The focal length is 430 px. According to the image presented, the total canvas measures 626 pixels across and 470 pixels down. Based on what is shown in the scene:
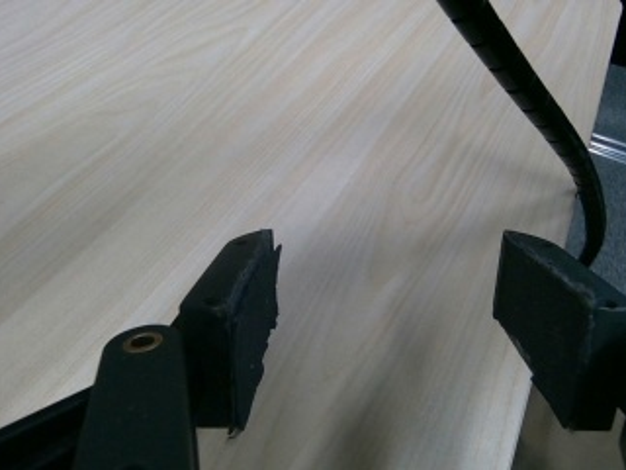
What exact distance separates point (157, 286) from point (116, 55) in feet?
0.590

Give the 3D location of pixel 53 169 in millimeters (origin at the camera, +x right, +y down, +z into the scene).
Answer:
(-128, -33, 223)

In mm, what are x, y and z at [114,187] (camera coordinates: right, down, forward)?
(-96, -23, 215)

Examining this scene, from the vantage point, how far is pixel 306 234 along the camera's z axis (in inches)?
7.67

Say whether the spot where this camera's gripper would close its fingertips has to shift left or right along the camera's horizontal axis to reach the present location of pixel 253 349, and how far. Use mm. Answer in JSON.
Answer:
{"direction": "left", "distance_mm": 31}

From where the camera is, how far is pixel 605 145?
1139 millimetres

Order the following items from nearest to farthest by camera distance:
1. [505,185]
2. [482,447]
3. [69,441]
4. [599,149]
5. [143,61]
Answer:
[69,441] → [482,447] → [505,185] → [143,61] → [599,149]

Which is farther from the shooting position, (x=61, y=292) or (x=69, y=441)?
(x=61, y=292)

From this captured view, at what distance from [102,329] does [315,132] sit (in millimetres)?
141

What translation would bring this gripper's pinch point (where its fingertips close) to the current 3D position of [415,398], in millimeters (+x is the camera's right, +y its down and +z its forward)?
(17, 51, 38)

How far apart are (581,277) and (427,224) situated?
0.405ft

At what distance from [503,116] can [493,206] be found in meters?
0.074

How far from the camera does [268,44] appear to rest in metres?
0.289

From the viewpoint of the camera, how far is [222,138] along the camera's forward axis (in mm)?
234

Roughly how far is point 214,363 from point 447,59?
0.885ft

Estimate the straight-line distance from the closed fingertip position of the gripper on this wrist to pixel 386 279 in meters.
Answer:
0.069

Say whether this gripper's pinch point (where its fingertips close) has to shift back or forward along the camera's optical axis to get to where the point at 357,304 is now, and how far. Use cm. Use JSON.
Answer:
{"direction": "forward", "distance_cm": 6.1}

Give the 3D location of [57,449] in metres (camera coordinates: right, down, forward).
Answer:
(-0.036, 0.031, 0.064)

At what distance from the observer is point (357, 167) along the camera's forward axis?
0.219 metres

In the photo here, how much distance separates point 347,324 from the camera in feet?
0.552

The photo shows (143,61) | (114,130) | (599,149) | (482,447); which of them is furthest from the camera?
(599,149)

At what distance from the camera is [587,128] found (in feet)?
0.773

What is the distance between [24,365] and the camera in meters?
0.164

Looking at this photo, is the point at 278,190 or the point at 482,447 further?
the point at 278,190

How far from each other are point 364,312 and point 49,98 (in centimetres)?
22.1

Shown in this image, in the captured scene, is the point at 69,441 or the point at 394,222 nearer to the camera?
the point at 69,441

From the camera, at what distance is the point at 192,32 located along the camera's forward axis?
0.299 m
